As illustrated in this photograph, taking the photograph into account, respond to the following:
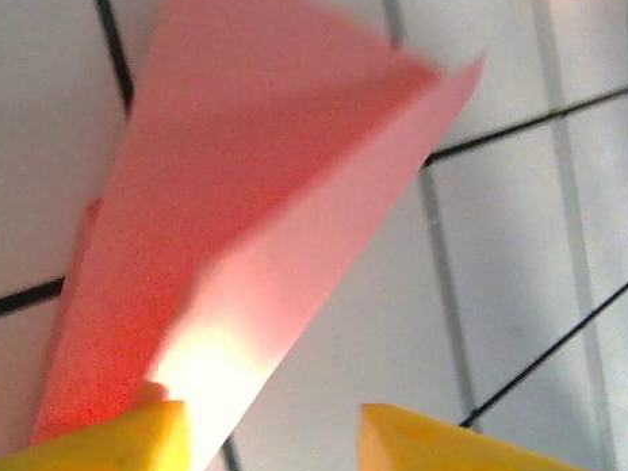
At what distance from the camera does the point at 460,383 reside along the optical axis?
0.21 meters

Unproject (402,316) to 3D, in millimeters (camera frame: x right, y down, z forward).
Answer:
(30, 27, 186)

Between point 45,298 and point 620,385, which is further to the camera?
point 620,385

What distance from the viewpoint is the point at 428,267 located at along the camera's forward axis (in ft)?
0.64

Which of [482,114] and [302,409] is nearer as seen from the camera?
[302,409]

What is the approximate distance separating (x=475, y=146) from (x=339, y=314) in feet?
0.30

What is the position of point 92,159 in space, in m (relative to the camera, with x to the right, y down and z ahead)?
(-0.050, -0.017, 0.118)

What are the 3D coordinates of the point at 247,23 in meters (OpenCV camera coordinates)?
(-0.018, -0.058, 0.144)

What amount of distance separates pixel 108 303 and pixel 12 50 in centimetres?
5.8

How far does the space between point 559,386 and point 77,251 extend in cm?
22.5

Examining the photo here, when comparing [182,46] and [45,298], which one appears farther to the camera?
[182,46]

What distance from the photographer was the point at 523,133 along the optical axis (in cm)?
23.5

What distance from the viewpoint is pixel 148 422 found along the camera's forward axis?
3.12 inches

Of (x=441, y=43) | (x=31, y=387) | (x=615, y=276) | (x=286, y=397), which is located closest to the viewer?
(x=31, y=387)

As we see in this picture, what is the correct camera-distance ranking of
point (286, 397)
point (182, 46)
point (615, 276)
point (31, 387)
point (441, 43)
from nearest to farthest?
point (31, 387) < point (182, 46) < point (286, 397) < point (441, 43) < point (615, 276)

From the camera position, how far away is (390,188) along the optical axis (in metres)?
0.18

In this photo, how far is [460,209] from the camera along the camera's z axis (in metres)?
0.21

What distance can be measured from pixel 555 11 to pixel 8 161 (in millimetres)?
243

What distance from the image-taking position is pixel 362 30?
0.560ft

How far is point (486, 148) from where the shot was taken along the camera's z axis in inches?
8.57

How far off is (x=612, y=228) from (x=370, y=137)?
182 millimetres

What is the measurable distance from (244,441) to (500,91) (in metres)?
0.17

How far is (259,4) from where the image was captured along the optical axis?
146 mm
